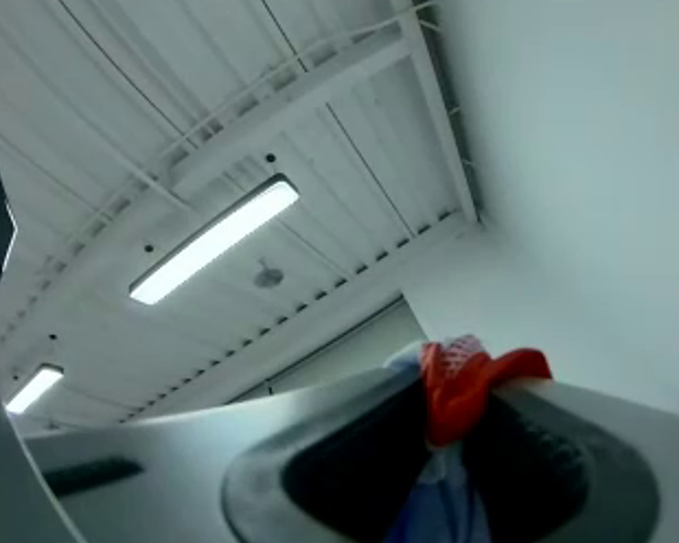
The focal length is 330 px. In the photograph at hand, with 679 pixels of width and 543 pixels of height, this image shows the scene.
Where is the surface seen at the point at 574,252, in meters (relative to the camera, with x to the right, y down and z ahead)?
(1.064, -0.053, 1.259)

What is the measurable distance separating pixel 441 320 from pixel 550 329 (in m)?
0.774

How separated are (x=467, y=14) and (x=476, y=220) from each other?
5.608 ft

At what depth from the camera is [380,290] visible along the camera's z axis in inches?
103.62

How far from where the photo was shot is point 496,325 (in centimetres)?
209.2

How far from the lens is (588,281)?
51.08 inches

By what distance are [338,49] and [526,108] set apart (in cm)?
89.0

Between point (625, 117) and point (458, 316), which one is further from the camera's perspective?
point (458, 316)

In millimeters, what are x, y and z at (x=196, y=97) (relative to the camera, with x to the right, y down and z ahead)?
(-662, -714, 1345)

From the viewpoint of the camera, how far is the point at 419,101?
5.318 feet

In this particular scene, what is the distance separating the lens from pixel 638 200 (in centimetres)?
64.0

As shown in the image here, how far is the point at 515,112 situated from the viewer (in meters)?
1.008

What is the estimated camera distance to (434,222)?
256.7cm

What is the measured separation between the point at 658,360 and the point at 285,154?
2.036 m

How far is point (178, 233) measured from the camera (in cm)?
187.6

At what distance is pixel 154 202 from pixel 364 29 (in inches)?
47.67

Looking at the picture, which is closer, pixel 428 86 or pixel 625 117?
pixel 625 117

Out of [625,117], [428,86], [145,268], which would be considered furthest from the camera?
[145,268]

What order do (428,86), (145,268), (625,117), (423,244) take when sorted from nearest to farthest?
(625,117) < (428,86) < (145,268) < (423,244)

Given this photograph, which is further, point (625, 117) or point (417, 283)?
point (417, 283)

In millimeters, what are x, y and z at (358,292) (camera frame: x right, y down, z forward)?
(145, 168, 2709)

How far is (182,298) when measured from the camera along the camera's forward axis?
229.7 cm

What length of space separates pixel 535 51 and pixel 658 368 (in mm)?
1443
